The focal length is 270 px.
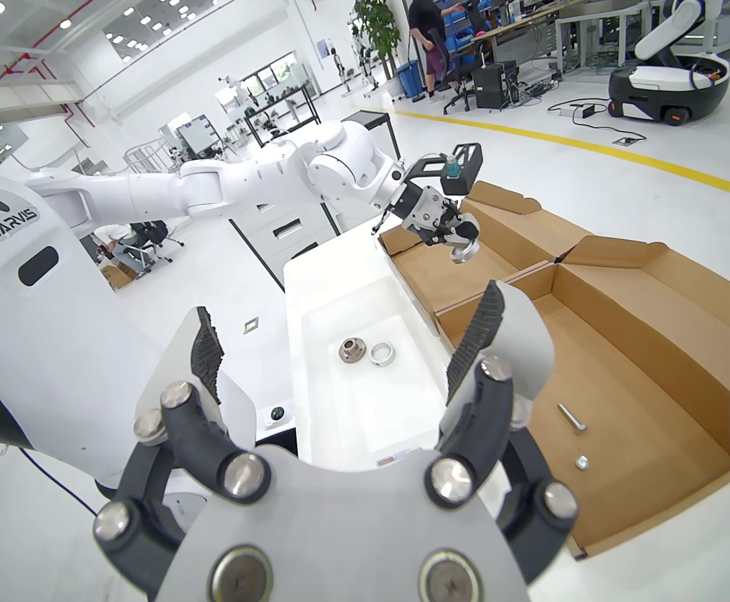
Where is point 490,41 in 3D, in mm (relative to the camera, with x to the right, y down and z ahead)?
(1667, -2960, 3030)

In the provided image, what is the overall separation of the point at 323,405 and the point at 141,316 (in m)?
3.264

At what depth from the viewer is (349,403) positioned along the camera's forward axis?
18.68 inches

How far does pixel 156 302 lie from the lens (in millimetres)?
3003

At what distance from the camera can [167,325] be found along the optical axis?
2.478 metres

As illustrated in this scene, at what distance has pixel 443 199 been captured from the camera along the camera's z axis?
0.434 meters

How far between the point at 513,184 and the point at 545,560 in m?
2.337

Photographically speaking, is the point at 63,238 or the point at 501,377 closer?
the point at 501,377

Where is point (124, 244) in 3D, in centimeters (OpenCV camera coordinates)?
(-290.2, -60.6, 347.9)

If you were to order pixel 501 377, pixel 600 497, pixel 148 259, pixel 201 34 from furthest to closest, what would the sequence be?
pixel 201 34
pixel 148 259
pixel 600 497
pixel 501 377

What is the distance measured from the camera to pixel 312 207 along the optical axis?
44.45 inches

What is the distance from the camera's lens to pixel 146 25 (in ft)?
14.709

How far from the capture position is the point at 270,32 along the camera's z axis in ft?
15.820

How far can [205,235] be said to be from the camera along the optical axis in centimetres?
406.9

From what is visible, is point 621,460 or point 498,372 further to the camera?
point 621,460

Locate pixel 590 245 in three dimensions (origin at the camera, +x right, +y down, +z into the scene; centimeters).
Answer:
(39.0, -7.5, 42.3)

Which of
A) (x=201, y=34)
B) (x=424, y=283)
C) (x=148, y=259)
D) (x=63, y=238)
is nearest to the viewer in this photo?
(x=63, y=238)

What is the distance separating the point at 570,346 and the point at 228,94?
6.746 m

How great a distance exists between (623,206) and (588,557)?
1860 mm

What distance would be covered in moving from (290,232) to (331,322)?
655 millimetres

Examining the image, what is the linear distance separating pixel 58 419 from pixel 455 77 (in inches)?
188.93

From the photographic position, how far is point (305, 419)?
1.580ft

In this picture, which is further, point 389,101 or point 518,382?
point 389,101
